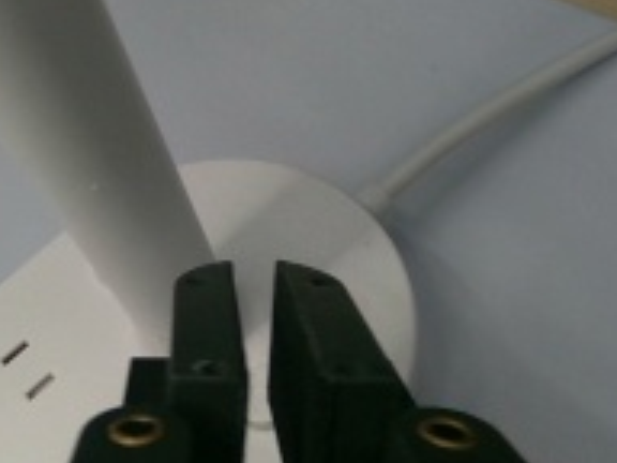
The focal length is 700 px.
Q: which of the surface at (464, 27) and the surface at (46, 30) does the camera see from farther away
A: The surface at (464, 27), by depth.
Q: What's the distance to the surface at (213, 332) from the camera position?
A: About 8.1 centimeters from the camera.
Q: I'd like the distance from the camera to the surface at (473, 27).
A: 24.3 centimeters, roughly.
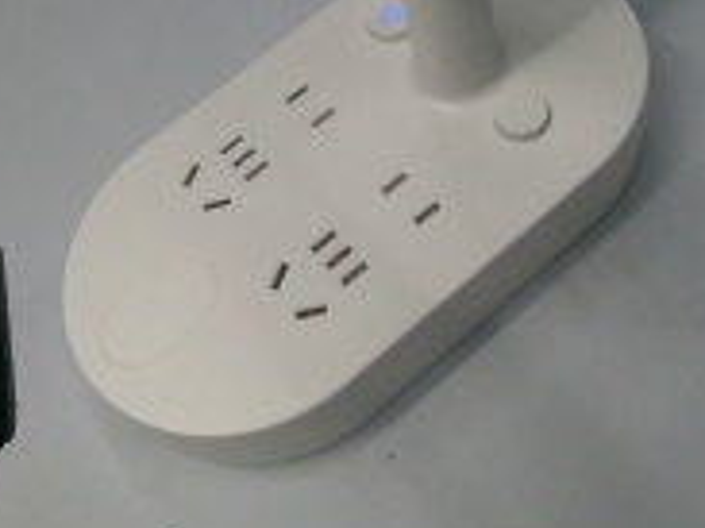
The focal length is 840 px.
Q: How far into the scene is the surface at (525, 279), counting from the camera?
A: Close to 22.5 centimeters.
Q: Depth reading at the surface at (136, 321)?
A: Roughly 21.8 centimeters from the viewpoint.
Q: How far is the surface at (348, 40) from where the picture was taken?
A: About 24.5 centimeters from the camera.
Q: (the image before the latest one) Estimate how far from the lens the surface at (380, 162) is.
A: It's about 21.8 centimeters away.
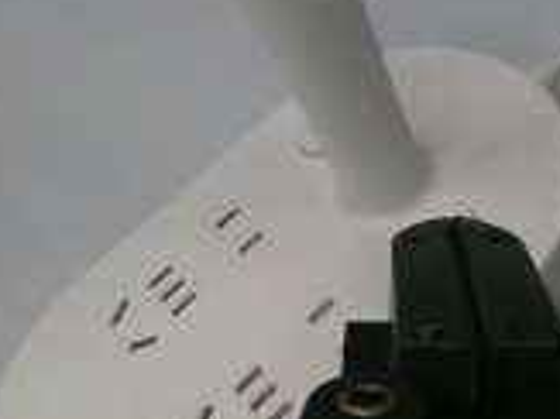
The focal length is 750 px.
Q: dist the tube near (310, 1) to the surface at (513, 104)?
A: Roughly 8.2 centimeters in a straight line.
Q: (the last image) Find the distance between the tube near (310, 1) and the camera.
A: I'd say 14.1 centimeters.
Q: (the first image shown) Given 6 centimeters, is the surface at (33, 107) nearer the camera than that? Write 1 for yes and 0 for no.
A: 0
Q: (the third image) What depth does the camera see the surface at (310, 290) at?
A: Estimated at 18.9 centimeters.
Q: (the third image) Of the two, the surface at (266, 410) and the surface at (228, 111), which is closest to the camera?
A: Pretty sure it's the surface at (266, 410).
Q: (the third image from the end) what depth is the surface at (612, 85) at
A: Maybe 22.3 centimeters.
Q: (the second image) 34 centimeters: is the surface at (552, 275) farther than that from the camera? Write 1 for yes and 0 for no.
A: 0
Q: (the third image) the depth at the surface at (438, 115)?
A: Maybe 20.5 centimeters.
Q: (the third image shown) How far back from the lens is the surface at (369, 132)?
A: Around 17.1 centimeters.
